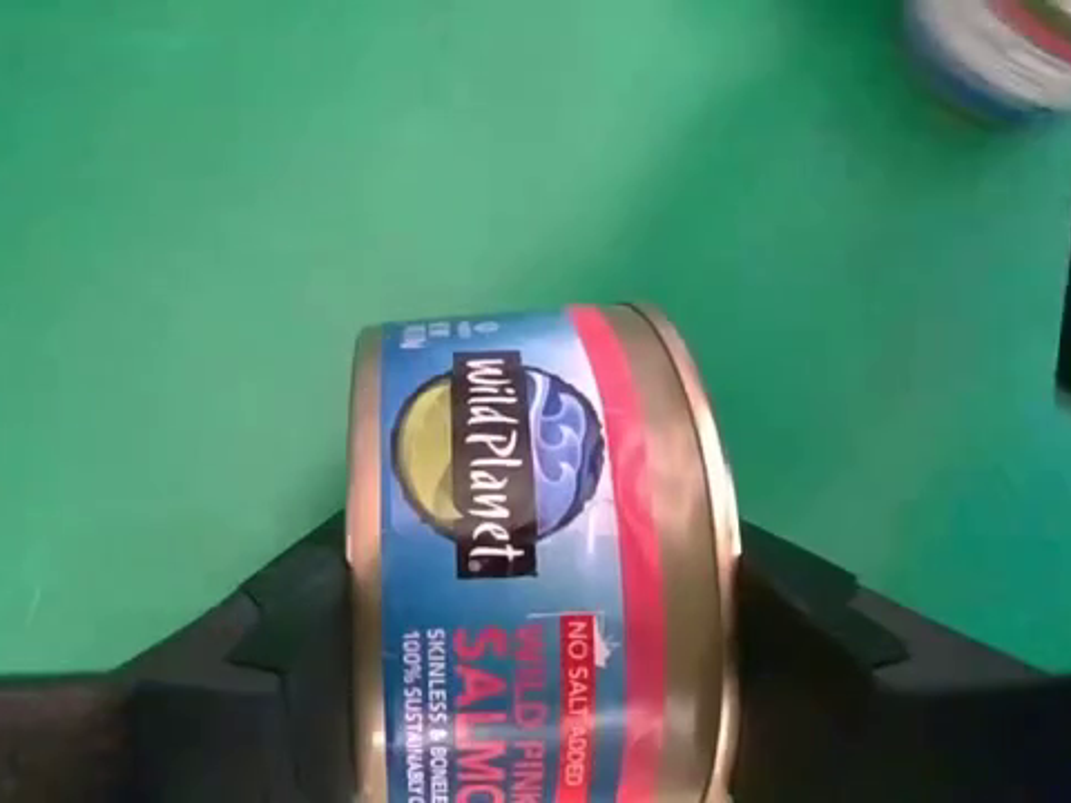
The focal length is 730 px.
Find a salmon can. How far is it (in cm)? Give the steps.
Position in the image: (545, 536)
Endpoints: (349, 554), (737, 554)
Size in the image = 737 - 349 = 388 px
Physical size ~ 4.4 cm
Distance = focal length * physical size / size in the image = 730 * 4.4 / 388 = 8.3 cm
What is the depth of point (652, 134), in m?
0.22
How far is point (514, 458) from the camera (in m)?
0.08
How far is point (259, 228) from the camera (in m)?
0.18
